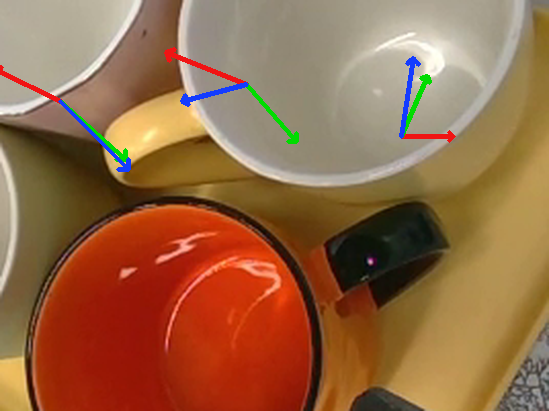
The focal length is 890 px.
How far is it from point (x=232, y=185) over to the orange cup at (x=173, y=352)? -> 66 mm
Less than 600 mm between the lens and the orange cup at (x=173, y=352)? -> Yep
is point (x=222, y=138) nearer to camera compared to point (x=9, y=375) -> Yep
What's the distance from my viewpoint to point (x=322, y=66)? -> 314 mm
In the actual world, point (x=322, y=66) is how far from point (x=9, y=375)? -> 173 mm
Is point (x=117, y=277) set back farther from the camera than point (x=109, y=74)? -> Yep
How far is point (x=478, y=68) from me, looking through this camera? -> 310 mm
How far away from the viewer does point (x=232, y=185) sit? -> 288 mm
